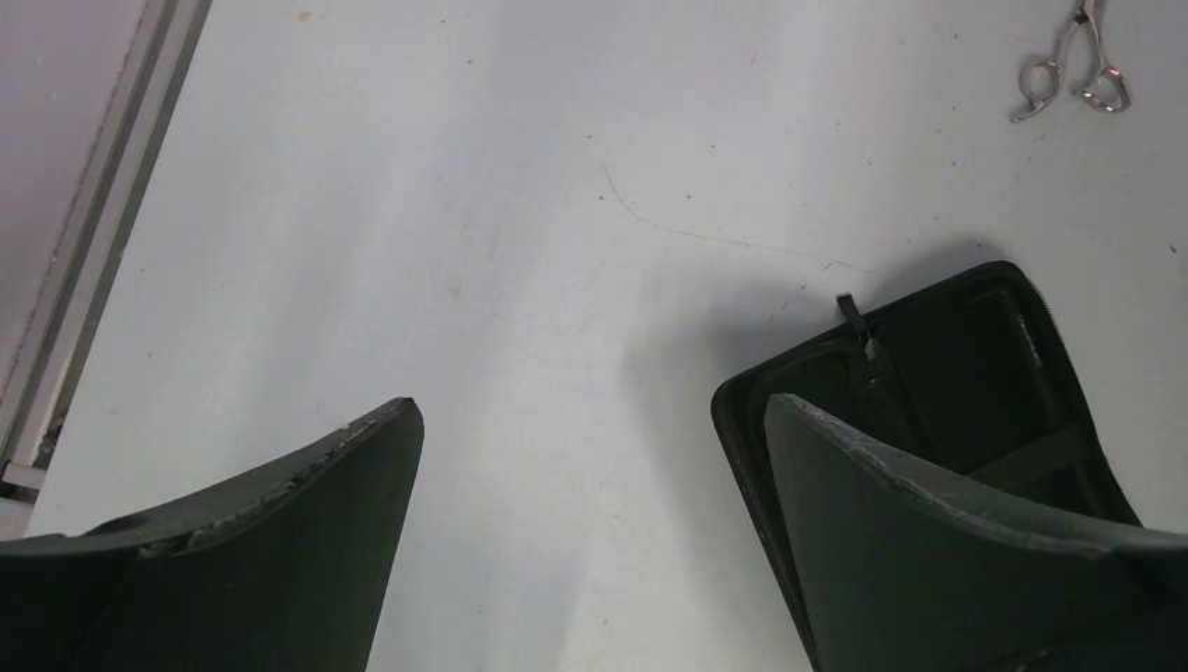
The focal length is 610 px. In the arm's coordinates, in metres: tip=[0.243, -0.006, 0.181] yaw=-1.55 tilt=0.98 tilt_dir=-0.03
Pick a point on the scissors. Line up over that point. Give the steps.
Scissors: at (1058, 63)
Going straight down, the gripper lands at: (574, 409)
Gap right in the image ≈ 0.293 m
Gap up in the image ≈ 0.206 m
Image right, in the arm's axes = (cos(yaw), sin(yaw)) = (cos(-1.55), sin(-1.55)) = (0.021, -1.000)
Image up, in the arm's axes = (-sin(yaw), cos(yaw)) = (1.000, 0.021)
Move = gap right * image right + gap up * image up = 0.293 * (0.021, -1.000) + 0.206 * (1.000, 0.021) = (0.212, -0.289) m
New position = tip + move = (0.243, -0.006) + (0.212, -0.289) = (0.455, -0.295) m
Length of the move = sqrt(0.212^2 + (-0.289)^2) = 0.358 m
Lined up before moving (within 0.02 m)? 0.358 >= 0.02, so no
